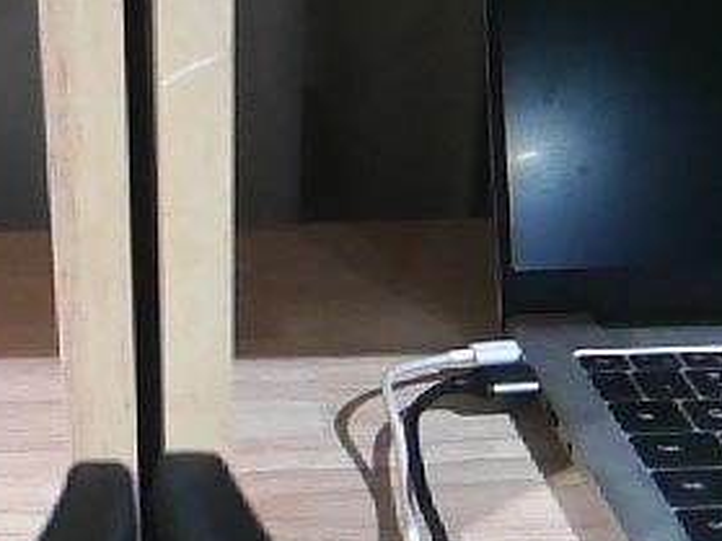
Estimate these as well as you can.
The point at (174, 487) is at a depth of 11 centimeters.
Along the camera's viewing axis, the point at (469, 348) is 52 centimeters out.
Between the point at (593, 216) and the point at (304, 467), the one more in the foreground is the point at (304, 467).
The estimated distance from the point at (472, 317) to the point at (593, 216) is 6 centimeters.
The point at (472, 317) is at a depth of 54 centimeters.
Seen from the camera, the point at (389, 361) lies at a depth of 50 centimeters.
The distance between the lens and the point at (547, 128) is 51 centimeters.
